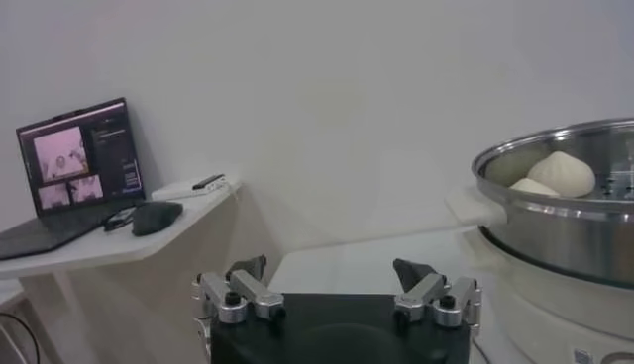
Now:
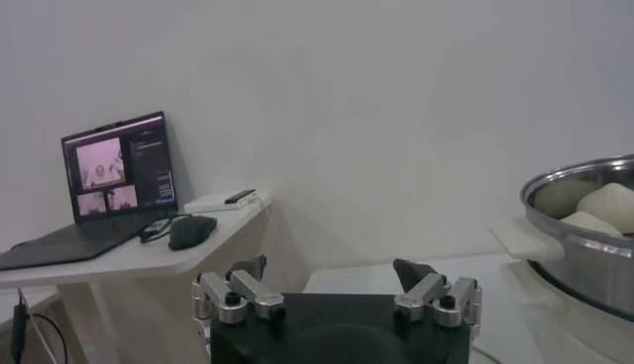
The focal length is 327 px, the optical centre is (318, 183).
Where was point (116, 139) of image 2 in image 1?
[76, 128]
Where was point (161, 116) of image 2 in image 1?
[123, 102]
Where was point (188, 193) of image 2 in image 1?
[156, 181]
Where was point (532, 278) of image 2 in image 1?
[482, 244]
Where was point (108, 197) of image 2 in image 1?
[71, 188]
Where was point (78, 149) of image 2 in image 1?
[36, 140]
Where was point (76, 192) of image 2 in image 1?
[37, 185]
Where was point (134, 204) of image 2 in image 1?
[99, 194]
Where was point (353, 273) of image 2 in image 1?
[324, 253]
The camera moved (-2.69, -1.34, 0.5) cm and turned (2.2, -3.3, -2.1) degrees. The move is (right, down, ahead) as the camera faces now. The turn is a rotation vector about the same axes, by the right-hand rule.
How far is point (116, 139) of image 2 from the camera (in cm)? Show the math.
Match in image 1: (76, 128)
Lens distortion: small
With the camera's turn undone = (76, 128) rotated by (-2.2, 3.3, 2.1) degrees = (107, 135)
Parallax in x = 107 - 116 = -9 px, too small to triangulate
Depth ≈ 84.2 cm
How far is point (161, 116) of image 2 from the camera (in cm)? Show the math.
Match in image 1: (123, 102)
Lens distortion: small
With the camera's turn undone = (123, 102) rotated by (-2.2, 3.3, 2.1) degrees = (152, 111)
Parallax in x = 152 - 161 = -9 px, too small to triangulate
Depth ≈ 80.1 cm
